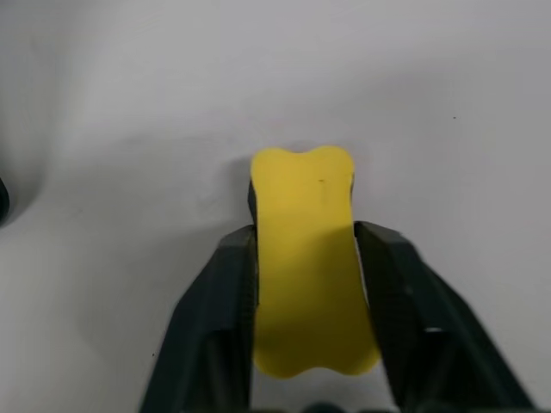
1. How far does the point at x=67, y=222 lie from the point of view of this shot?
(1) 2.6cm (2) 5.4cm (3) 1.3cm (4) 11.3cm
4
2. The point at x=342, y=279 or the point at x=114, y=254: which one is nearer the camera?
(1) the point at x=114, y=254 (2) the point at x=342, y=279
2
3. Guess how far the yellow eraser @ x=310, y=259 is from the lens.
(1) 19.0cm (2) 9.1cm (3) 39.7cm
2
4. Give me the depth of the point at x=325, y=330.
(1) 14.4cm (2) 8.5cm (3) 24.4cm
2
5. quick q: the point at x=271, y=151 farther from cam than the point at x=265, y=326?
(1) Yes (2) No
1
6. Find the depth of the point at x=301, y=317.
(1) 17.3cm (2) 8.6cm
2
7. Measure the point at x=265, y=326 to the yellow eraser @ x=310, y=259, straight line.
2.1cm
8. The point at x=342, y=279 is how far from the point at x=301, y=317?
1.5cm
